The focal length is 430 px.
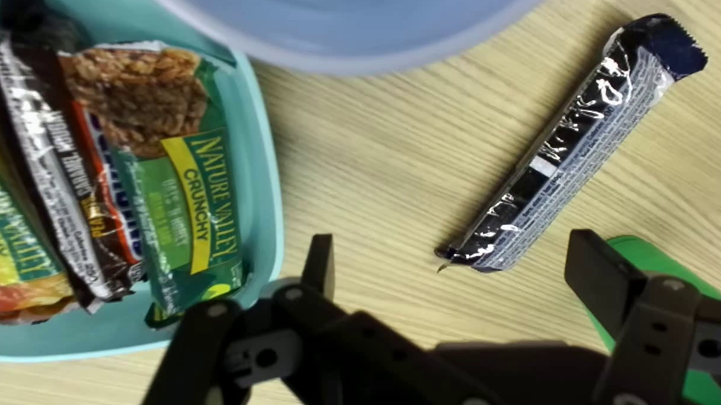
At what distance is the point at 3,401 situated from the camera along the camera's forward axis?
0.280 m

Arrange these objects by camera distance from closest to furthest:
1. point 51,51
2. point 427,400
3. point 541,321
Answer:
point 427,400 < point 51,51 < point 541,321

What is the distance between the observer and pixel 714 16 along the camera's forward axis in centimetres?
20.0

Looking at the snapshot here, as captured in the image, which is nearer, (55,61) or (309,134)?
(55,61)

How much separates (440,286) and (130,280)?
0.570 feet

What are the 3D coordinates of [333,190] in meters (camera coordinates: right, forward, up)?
(-0.014, 0.226, 0.006)

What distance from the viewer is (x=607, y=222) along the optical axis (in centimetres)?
26.3

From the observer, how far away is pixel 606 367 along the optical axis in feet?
0.259

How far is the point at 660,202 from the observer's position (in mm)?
260

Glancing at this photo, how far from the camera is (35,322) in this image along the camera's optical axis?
0.208 metres

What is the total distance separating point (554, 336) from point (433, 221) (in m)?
0.155

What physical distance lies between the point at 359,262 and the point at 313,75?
113 mm

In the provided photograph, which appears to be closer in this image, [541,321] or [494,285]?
[494,285]

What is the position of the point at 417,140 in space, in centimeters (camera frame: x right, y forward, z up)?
(2.8, 21.6, 3.1)

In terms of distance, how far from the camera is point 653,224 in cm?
26.9

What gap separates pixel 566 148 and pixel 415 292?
124mm

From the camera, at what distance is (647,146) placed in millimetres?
236
